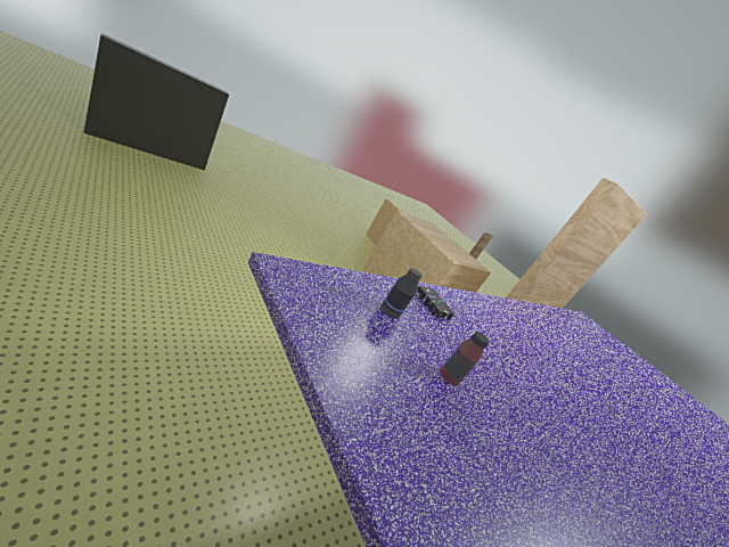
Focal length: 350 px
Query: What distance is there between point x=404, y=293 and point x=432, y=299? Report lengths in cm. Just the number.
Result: 19.4
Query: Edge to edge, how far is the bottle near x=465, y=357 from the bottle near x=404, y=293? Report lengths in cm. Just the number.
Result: 13.9
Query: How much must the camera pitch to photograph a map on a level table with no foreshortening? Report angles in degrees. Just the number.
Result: 67
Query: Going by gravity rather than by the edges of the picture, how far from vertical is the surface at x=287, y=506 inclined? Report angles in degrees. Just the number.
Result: 90
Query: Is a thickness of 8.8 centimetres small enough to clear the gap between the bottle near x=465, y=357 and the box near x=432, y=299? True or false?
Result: True
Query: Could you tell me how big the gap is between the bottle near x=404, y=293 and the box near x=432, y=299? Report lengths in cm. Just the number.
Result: 12.4
